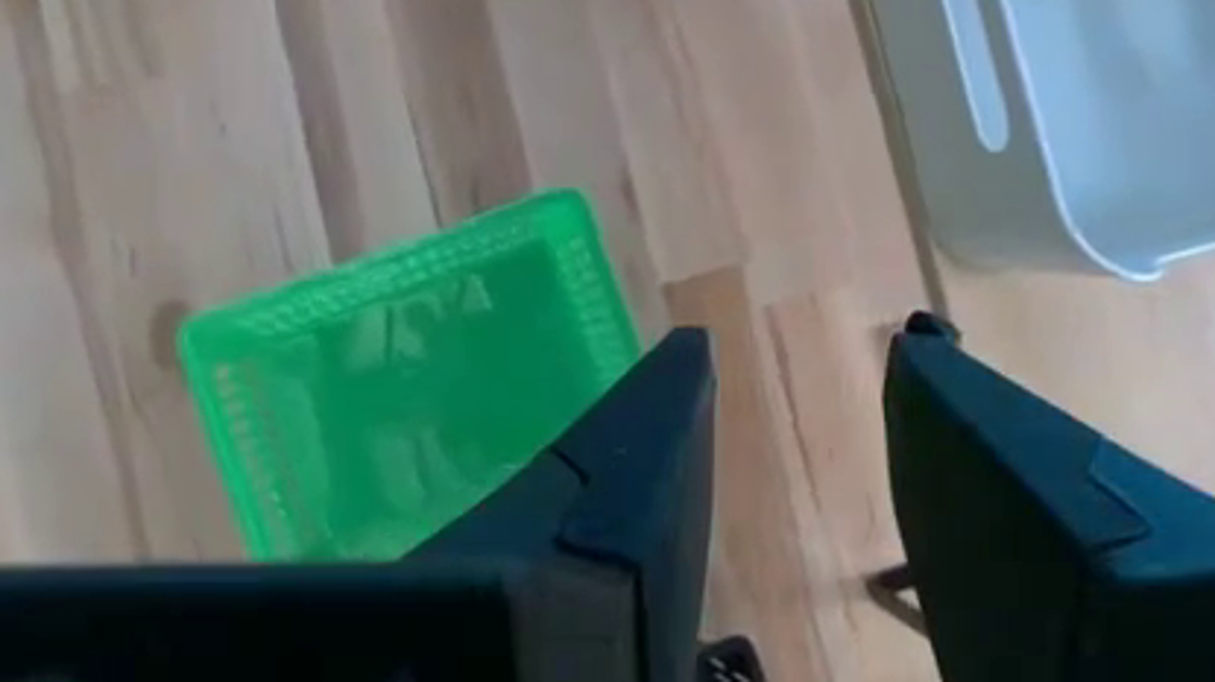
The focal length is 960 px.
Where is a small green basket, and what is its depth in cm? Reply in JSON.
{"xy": [399, 373], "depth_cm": 39.8}
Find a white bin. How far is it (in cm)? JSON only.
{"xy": [1201, 57], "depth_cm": 33.5}
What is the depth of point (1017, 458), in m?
0.073
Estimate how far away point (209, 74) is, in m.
0.399
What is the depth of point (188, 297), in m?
0.385
